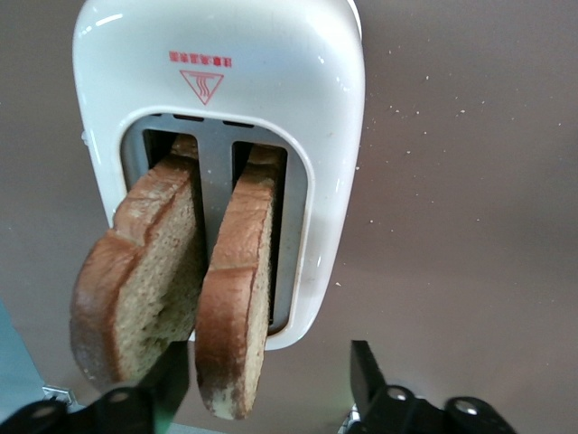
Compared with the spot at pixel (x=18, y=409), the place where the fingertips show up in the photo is higher.
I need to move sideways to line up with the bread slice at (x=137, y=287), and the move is 5.2 cm left.
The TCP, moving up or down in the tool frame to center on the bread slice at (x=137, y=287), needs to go 3.7 cm up.
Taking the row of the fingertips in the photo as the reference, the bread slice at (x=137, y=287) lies above it.
